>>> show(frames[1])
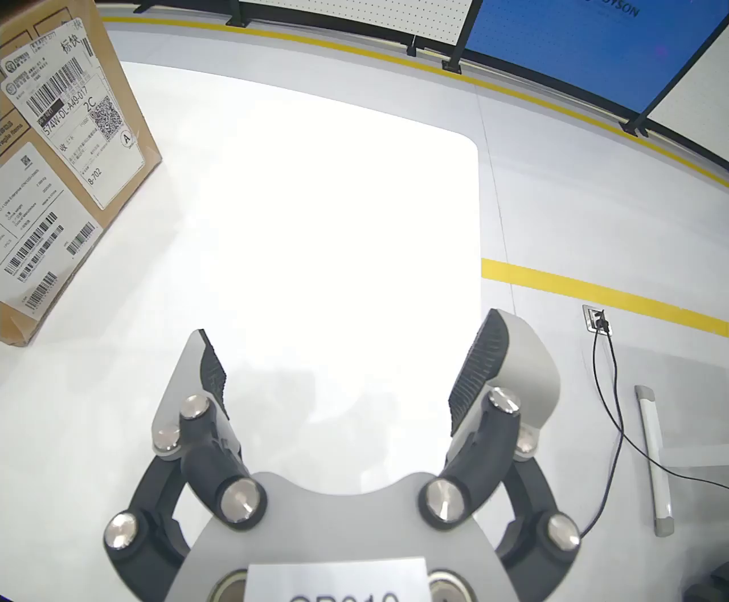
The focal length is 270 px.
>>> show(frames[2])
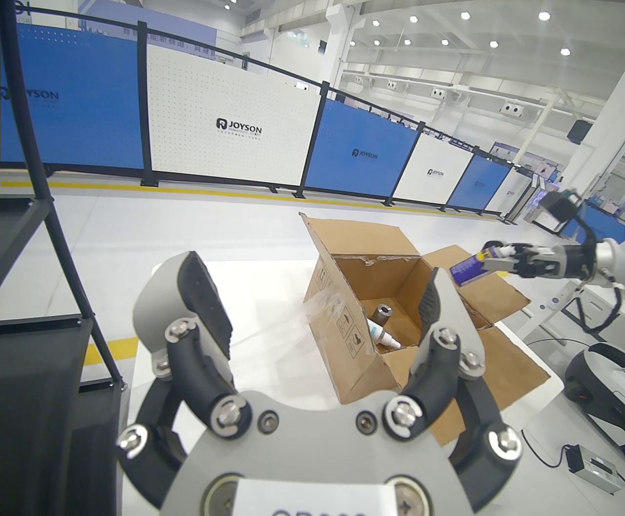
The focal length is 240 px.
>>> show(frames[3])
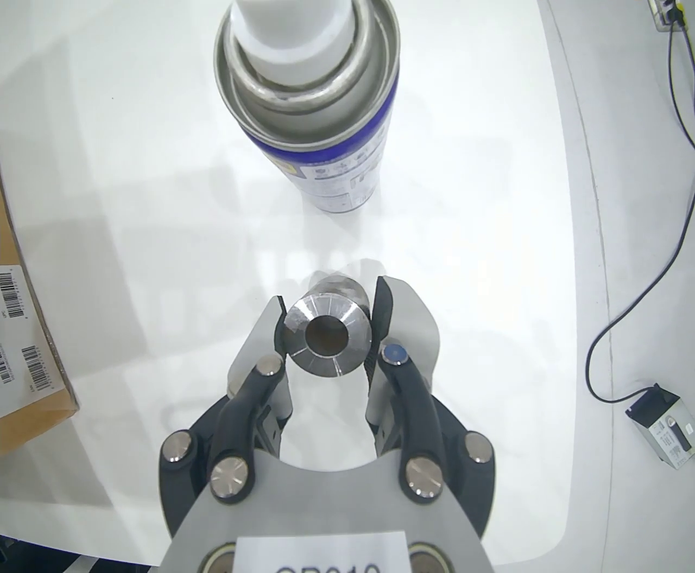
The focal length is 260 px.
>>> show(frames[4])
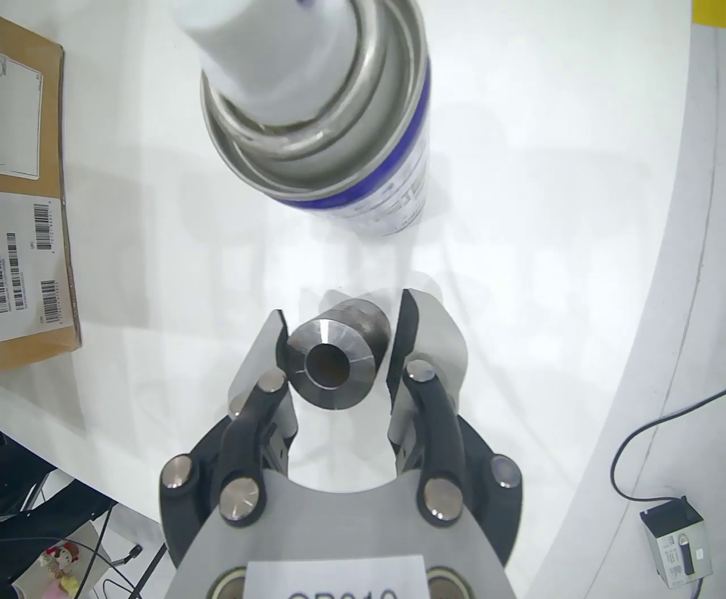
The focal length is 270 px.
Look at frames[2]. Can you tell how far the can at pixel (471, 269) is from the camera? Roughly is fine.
Roughly 16 in
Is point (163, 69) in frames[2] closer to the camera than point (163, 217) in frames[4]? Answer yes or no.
No
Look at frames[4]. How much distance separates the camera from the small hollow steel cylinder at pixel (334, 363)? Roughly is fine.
Roughly 4 in
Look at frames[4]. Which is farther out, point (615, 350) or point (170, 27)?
Point (170, 27)
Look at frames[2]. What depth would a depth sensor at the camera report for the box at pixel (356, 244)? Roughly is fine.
Roughly 22 in
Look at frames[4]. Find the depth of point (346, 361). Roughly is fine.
Roughly 4 in
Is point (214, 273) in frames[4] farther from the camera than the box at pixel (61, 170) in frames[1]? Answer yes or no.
No
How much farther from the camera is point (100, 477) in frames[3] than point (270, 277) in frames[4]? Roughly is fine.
2 in
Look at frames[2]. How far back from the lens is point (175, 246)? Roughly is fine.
Roughly 60 in
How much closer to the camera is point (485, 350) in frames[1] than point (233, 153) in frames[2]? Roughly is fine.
83 in
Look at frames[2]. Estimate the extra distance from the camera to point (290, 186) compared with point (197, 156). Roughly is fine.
Roughly 23 in
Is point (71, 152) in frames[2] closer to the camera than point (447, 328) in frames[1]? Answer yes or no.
No
